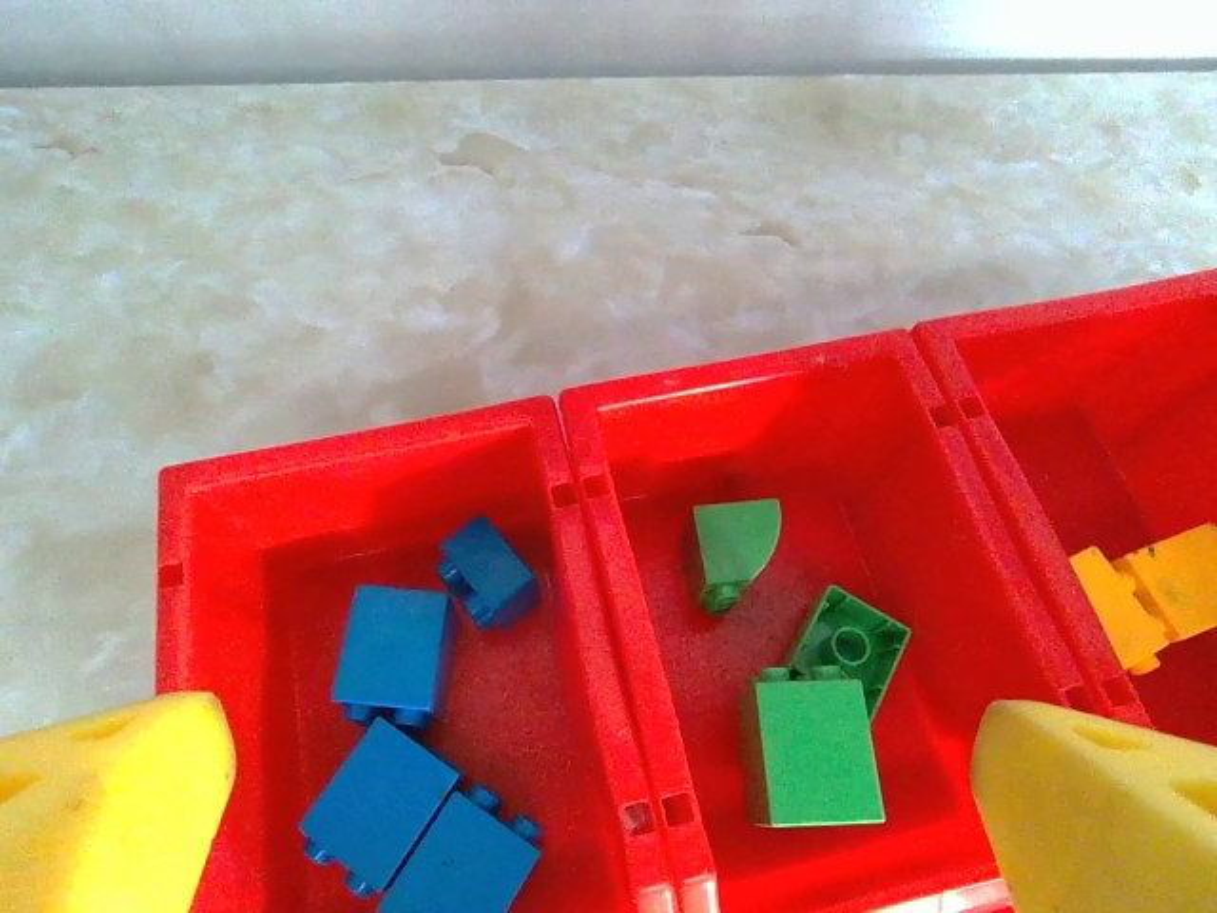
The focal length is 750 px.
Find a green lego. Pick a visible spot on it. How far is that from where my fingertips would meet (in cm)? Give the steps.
Where the fingertips would meet: pixel (602, 735), depth ~ 9.4 cm
Green lego: pixel (809, 752), depth ~ 21.0 cm
Ahead = object depth - fingertip depth = 21.0 - 9.4 = 11.6 cm
Right of the fingertips ~ 5.9 cm
Down from the fingertips ~ 4.7 cm
Total distance = sqrt(ahead**2 + right**2 + down**2) = sqrt(11.6**2 + 5.9**2 + 4.7**2) = 13.8 cm
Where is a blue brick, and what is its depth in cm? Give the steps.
Pixel: (390, 784)
Opposite edges: (333, 779), (418, 841)
Apparent size = sqrt((418 - 333)**2 + (841 - 779)**2) = 105 px
True size ~ 3.2 cm
Depth = focal length * true size / apparent size = 750 * 3.2 / 105 = 22.9 cm
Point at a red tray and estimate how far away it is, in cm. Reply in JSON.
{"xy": [1084, 398], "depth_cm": 31.0}
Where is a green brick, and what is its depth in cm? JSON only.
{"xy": [847, 636], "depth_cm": 26.2}
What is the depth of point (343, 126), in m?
0.391
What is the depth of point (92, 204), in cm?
36.6
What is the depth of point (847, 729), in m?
0.213
